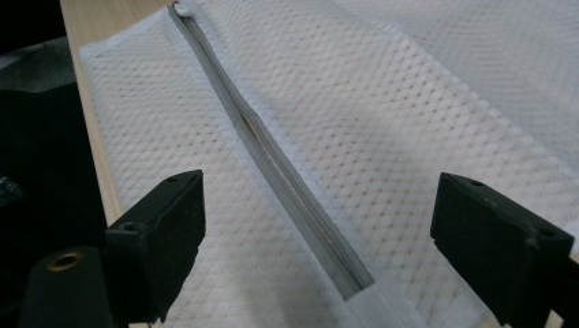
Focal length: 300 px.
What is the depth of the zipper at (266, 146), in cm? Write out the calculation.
Real span ~ 1.6 cm
Endpoints: (252, 157), (275, 141)
Span in pixels = sqrt((275 - 252)**2 + (157 - 141)**2) = 28 px
Depth = focal length * real span / span in pixels = 300 * 1.6 / 28 = 17.1 cm
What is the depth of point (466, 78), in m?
0.186
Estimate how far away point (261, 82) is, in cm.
19.6
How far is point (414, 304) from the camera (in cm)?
13.0
